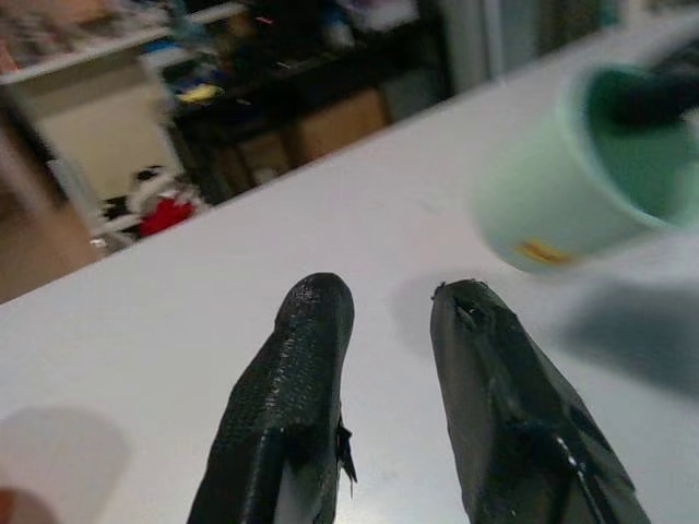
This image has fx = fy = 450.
Which one's further back, pixel (567,170) or pixel (482,392)?
(A) pixel (482,392)
(B) pixel (567,170)
Answer:
(B)
Of pixel (251,408) and pixel (531,173), is the latter farther from the camera?
(A) Yes
(B) No
Answer:
(A)
Tell me the distance between pixel (307,334) and pixel (114,427).
(A) 299 mm
(B) 559 mm
(C) 1047 mm
(D) 160 mm
Answer:
(A)
I need to know if pixel (331,302) is closer than 42 mm to the camera.
(A) No
(B) Yes
Answer:
(A)
What is the distance between the camera and pixel (307,334)?
(A) 72 mm
(B) 115 mm
Answer:
(A)
Would pixel (114,427) be more than 180 mm from the camera in this shot?
(A) No
(B) Yes
Answer:
(B)
Pixel (531,173) is how far from pixel (482,392)?
(A) 160 mm
(B) 274 mm
Answer:
(A)
